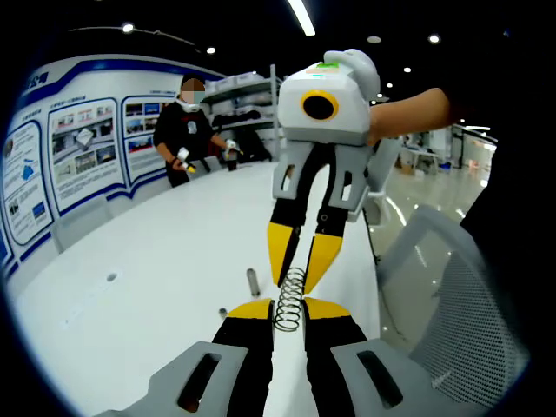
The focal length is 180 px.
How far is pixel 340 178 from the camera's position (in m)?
0.142

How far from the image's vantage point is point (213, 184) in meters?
1.098

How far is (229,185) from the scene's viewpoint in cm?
103.5

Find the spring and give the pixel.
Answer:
[290, 298]

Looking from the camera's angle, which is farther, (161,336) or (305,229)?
(305,229)

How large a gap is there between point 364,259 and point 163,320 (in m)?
0.421

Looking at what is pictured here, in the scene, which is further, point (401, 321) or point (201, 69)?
point (201, 69)

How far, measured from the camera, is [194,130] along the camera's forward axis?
124.2 centimetres

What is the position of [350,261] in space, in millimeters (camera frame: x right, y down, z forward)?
(146, 104, 370)

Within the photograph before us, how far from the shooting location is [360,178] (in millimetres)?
138

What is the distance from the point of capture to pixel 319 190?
82.6 cm

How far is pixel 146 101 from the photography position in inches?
60.83

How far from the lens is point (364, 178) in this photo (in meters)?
0.137

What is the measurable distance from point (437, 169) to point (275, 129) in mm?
4238

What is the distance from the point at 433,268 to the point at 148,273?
1.919ft

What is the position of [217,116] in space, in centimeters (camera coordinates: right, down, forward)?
(-92.4, -136.0, 223.8)

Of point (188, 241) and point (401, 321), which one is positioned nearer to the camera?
point (401, 321)

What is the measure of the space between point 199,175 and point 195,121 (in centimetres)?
46.5
